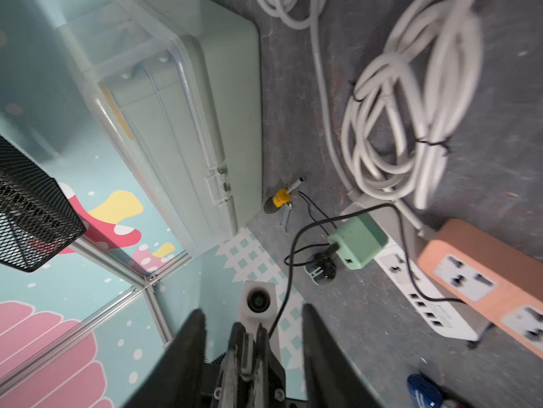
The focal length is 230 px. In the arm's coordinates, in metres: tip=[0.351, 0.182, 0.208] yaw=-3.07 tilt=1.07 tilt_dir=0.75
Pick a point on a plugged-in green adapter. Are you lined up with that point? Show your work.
Plugged-in green adapter: at (359, 240)
Going straight down, the gripper lands at: (494, 121)
Gap right in the picture: about -0.001 m
Gap up in the picture: about -0.115 m
Picture right, in the arm's axes = (cos(yaw), sin(yaw)) = (cos(-3.07), sin(-3.07)) = (-0.997, -0.072)
Picture up, in the arm's axes = (-sin(yaw), cos(yaw)) = (0.072, -0.997)
Move = gap right * picture right + gap up * picture up = -0.001 * (-0.997, -0.072) + (-0.115) * (0.072, -0.997) = (-0.007, 0.115) m
New position = tip + move = (0.351, 0.182) + (-0.007, 0.115) = (0.344, 0.297) m
Length of the move = sqrt((-0.007)^2 + 0.115^2) = 0.115 m
Lined up (within 0.02 m)? 0.115 >= 0.02, so no
